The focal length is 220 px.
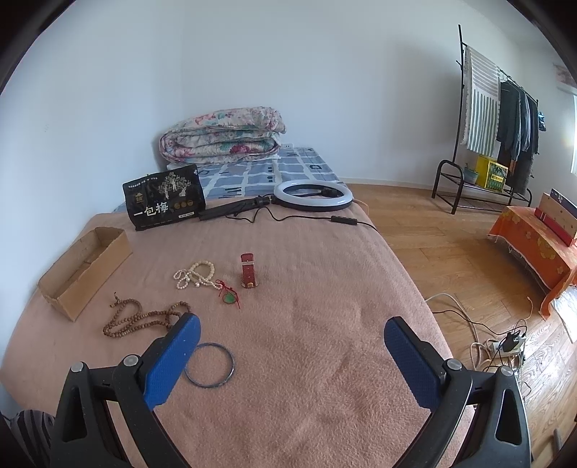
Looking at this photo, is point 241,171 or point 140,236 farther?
point 241,171

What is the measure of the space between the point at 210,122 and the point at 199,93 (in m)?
0.61

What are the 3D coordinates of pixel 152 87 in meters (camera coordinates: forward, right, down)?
(0.864, -0.825, -0.976)

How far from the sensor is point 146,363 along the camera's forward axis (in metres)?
0.06

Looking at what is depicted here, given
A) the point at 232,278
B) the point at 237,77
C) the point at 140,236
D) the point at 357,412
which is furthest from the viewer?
the point at 237,77

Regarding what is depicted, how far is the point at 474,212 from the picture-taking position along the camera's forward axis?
1461 millimetres

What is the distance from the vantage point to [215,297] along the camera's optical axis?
354 mm

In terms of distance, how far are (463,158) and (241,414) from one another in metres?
2.18

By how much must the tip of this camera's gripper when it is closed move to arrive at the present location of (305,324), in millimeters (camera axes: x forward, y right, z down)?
(184, 22, 72)

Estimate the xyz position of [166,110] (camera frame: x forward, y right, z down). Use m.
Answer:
(1.106, -0.831, -0.945)

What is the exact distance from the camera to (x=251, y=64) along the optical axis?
3.879ft

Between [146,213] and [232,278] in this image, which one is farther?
[146,213]

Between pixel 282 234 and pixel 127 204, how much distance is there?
45.6 cm

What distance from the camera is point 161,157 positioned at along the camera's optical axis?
114.6 centimetres

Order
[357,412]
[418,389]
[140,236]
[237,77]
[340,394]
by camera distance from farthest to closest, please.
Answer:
[237,77], [140,236], [340,394], [357,412], [418,389]

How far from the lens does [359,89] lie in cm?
133.2

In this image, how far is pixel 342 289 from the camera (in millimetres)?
368

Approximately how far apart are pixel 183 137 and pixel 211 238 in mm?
929

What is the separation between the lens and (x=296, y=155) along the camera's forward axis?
1348mm

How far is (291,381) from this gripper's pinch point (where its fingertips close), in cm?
16.7

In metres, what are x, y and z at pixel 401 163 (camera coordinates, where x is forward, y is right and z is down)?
(1.690, 0.987, -0.774)

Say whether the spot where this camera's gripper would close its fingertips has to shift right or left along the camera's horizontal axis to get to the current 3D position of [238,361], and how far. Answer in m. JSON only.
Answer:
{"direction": "left", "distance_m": 0.068}

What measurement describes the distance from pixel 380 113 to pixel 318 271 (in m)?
1.69

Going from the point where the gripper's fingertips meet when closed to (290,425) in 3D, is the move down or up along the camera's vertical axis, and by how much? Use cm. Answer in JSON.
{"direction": "down", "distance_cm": 16.1}

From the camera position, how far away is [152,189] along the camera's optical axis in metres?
0.52

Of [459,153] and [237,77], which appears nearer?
[237,77]

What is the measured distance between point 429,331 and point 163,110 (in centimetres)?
167.3
